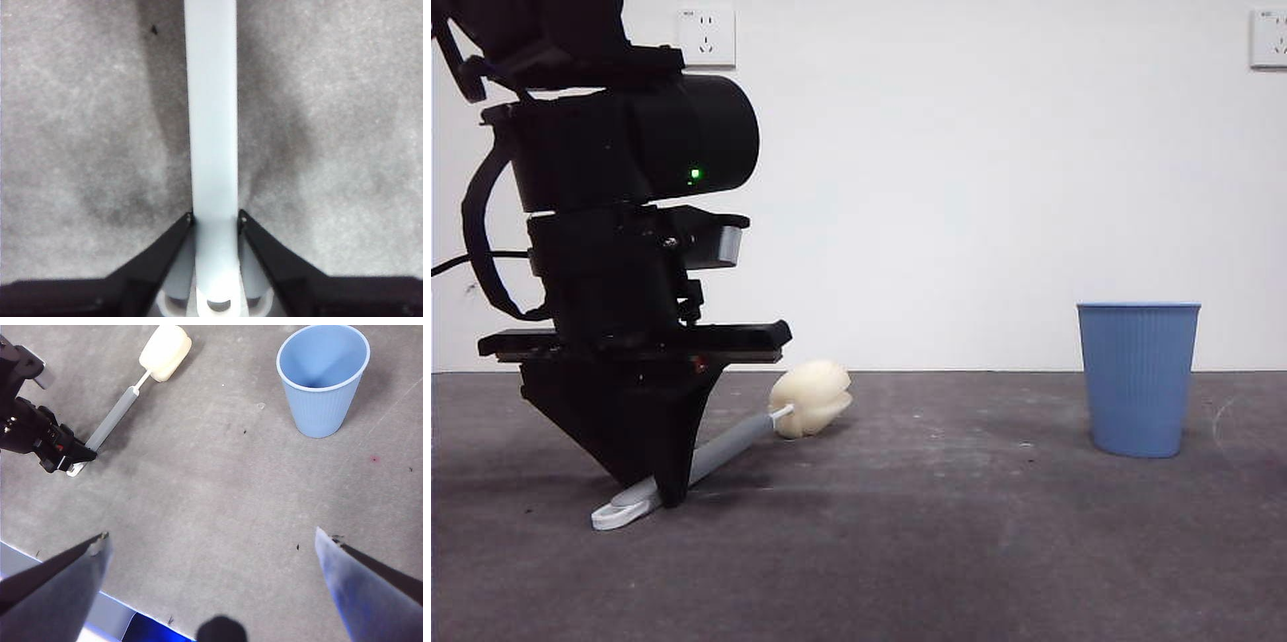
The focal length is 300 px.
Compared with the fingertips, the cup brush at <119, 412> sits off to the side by 146 millimeters to the left.
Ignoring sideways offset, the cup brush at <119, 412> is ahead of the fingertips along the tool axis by 348 millimeters.
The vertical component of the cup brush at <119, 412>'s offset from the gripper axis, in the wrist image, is 8 millimeters up.
